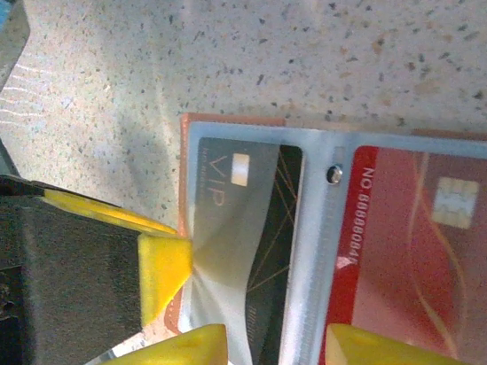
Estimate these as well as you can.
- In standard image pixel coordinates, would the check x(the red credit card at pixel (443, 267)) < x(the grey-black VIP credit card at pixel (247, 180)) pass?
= no
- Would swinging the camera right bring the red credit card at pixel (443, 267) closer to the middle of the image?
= yes
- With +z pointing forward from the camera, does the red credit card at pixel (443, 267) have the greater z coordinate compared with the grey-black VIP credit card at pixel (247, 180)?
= no
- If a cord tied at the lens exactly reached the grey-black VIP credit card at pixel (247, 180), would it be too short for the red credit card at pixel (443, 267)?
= no
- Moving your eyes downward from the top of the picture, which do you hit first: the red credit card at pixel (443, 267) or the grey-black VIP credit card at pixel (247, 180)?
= the grey-black VIP credit card
